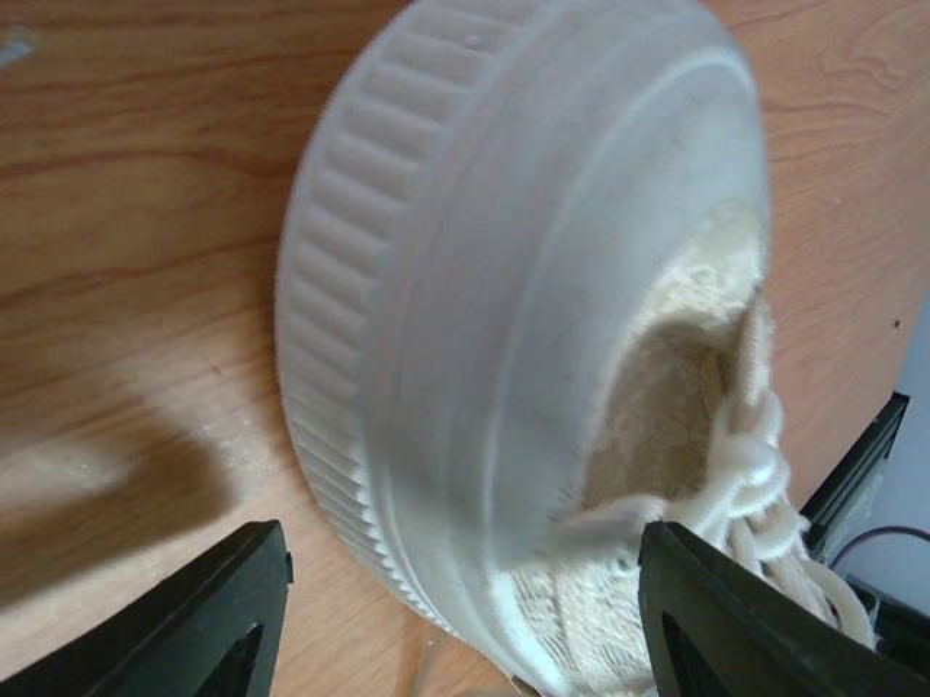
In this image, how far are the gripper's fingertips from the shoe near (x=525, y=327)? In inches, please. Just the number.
1.8

